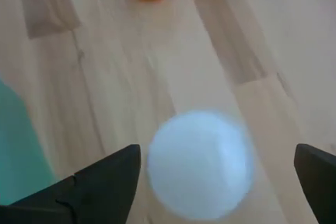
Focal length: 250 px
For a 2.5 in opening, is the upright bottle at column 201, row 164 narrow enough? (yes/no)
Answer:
Yes
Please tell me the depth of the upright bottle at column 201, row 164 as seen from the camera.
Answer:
10.1 cm or so.
